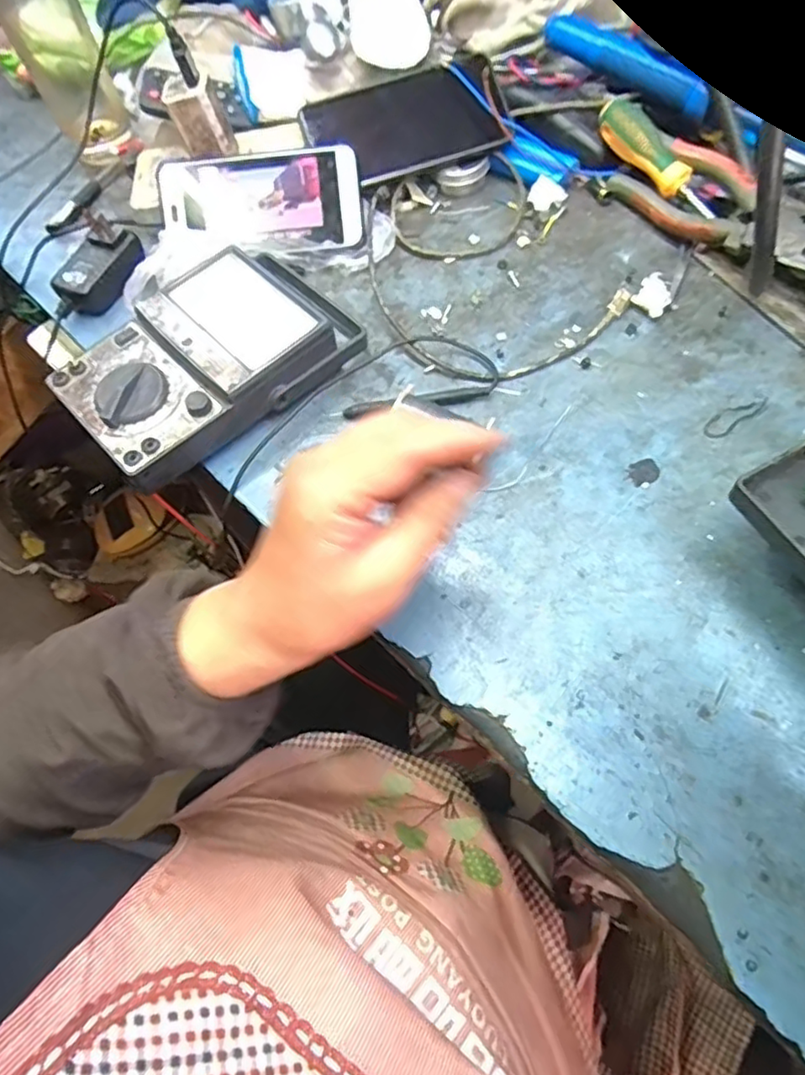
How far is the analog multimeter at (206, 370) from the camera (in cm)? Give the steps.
Edges: (89, 435), (310, 287)
True size across the view ≈ 18.5 cm
Size in the image = √((310 − 89)² + (435 − 287)²) = 266 px
Focal length ≈ 620 px
Distance = focal length × true size ÷ size in the image = 620 × 18.5 ÷ 266 = 43.1 cm
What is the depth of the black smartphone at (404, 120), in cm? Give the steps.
Edges: (308, 144), (497, 91)
True size across the view ≈ 15.6 cm
Size in the image = √((497 − 308)² + (144 − 91)²) = 196 px
Distance = focal length × true size ÷ size in the image = 620 × 15.6 ÷ 196 = 49.3 cm
